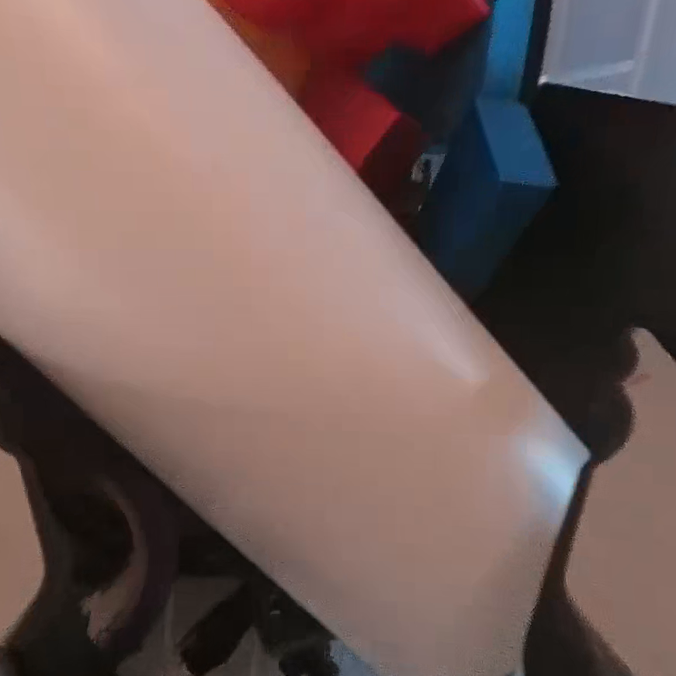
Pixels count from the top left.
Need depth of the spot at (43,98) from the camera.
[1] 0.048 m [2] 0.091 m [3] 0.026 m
2
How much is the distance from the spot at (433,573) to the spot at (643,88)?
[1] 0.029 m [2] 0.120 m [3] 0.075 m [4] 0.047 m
2
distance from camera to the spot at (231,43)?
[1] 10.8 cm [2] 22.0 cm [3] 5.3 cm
1
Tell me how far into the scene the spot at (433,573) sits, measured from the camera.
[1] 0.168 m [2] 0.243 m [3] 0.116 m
3
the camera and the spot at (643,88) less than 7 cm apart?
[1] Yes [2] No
2
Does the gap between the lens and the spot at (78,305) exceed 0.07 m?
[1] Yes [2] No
1
